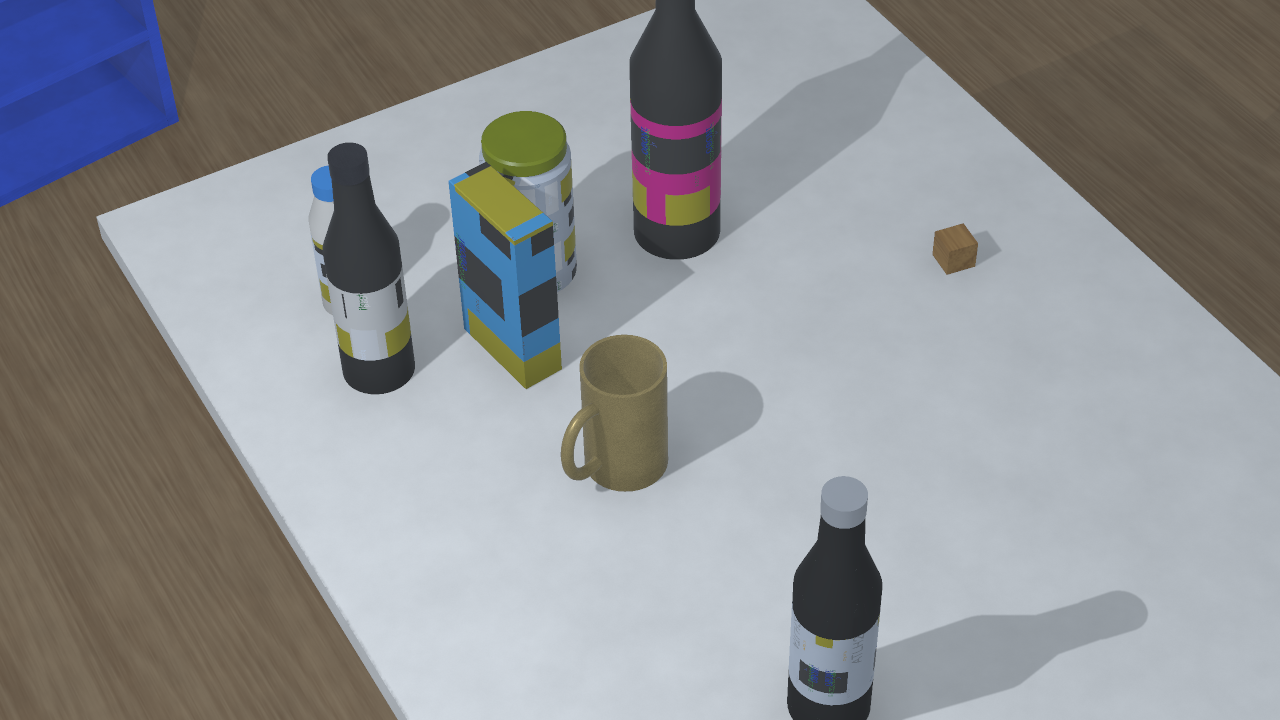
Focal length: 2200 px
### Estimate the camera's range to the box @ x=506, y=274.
5.6 ft.

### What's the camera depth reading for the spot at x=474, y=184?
5.7 ft.

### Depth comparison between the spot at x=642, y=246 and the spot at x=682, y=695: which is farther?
The spot at x=642, y=246.

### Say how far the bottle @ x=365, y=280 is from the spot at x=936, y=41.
5.7 ft.

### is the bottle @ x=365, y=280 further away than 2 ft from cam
Yes.

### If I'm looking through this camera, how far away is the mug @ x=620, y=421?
5.5 ft.

